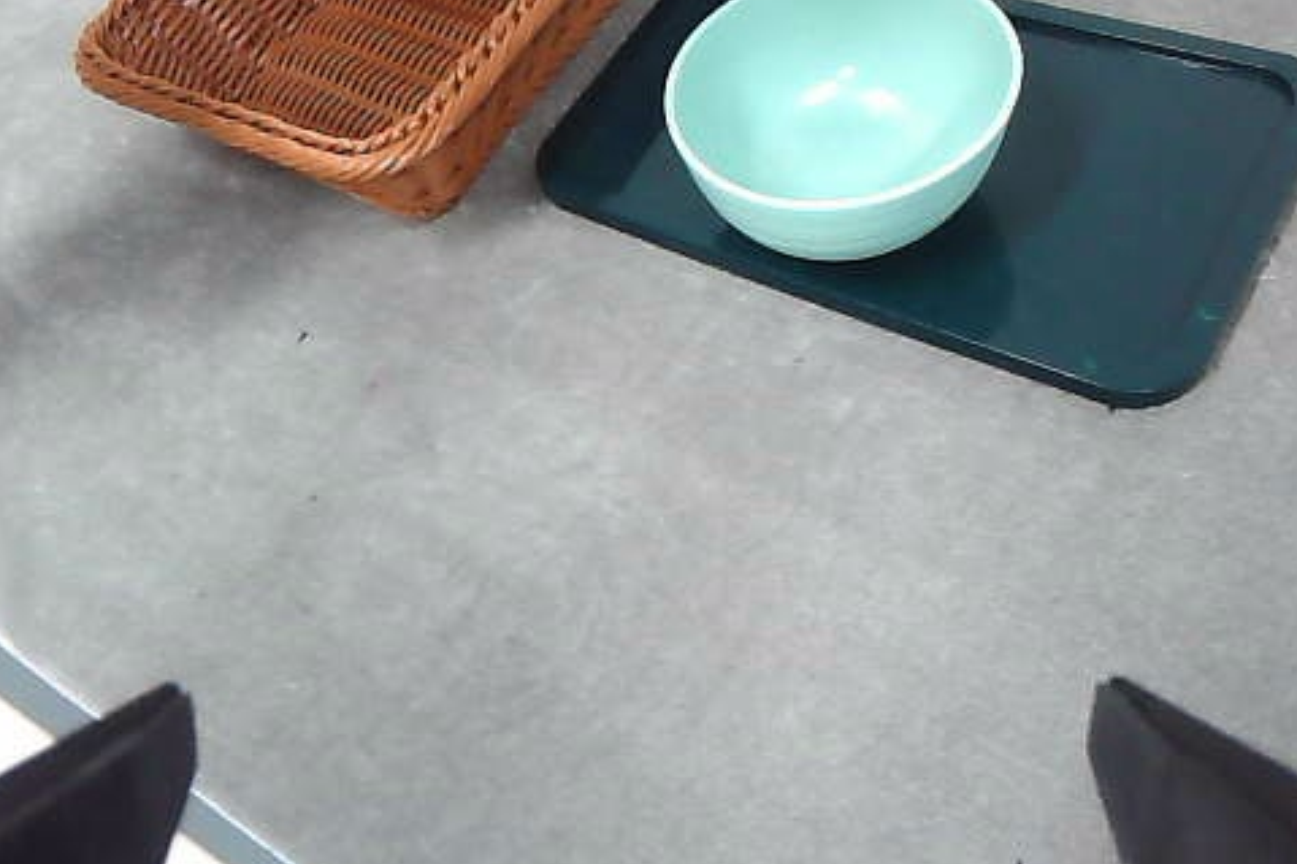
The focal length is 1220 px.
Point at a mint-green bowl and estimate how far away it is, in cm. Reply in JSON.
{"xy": [840, 104], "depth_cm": 46.8}
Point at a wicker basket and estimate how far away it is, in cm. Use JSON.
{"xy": [280, 31], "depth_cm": 56.8}
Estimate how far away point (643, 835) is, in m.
0.350
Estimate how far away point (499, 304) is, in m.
0.468
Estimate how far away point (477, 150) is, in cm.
49.4
